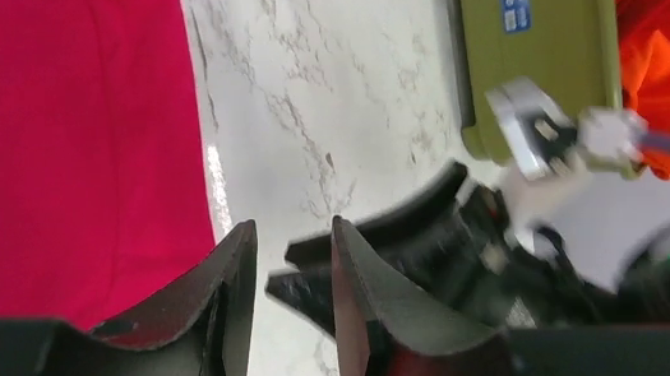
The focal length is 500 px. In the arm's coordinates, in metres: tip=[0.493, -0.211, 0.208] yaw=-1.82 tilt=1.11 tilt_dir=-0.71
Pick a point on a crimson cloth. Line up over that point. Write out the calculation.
Crimson cloth: at (44, 193)
Spot straight below the gripper: (77, 214)
Gap right in the image ~ -0.019 m
Gap up in the image ~ 0.013 m
Image right, in the arm's axes = (cos(yaw), sin(yaw)) = (cos(-1.82), sin(-1.82)) = (-0.247, -0.969)
Image up, in the arm's axes = (-sin(yaw), cos(yaw)) = (0.969, -0.247)
Move = gap right * image right + gap up * image up = -0.019 * (-0.247, -0.969) + 0.013 * (0.969, -0.247) = (0.017, 0.015) m
Target = tip + move = (0.493, -0.211) + (0.017, 0.015) = (0.510, -0.196) m
Length of the move = sqrt(0.017**2 + 0.015**2) = 0.023 m
Lined up to begin with (within 0.02 m)? 0.023 >= 0.02, so no
